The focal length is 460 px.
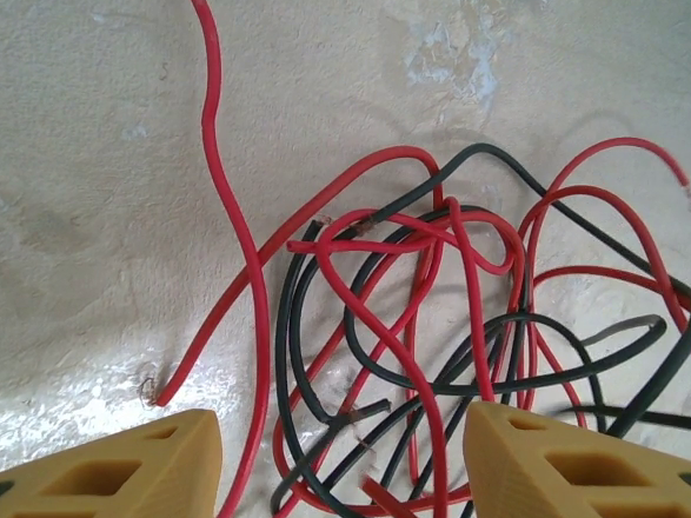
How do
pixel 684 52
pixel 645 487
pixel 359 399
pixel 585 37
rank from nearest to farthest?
pixel 645 487, pixel 359 399, pixel 585 37, pixel 684 52

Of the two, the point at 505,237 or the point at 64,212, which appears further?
the point at 505,237

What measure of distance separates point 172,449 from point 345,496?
0.11 metres

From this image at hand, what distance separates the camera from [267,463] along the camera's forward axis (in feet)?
0.48

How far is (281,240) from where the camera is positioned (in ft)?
0.41

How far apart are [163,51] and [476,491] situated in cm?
11.7

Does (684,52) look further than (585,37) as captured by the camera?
Yes

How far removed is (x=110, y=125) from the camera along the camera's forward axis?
103mm

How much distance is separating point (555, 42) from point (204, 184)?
0.475 feet

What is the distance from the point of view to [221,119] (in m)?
0.12

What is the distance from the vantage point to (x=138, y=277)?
11.3 centimetres

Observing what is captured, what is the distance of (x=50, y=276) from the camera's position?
0.10 meters

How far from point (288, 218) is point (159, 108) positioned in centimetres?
4.4

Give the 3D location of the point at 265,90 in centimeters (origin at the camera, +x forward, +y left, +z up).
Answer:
(12.0, 2.1, 4.4)

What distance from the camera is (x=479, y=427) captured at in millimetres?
85

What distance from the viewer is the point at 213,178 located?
115 mm

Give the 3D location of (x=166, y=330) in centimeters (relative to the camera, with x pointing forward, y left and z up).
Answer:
(11.9, 4.7, -1.9)

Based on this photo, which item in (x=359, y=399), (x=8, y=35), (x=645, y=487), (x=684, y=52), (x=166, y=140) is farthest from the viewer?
(x=684, y=52)

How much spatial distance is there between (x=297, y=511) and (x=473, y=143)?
0.468ft

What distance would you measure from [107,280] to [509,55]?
15.0cm

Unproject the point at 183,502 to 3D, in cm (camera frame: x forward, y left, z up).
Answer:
(7.4, 2.7, -4.0)

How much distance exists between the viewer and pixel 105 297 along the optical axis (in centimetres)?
11.0

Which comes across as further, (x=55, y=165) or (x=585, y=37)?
(x=585, y=37)
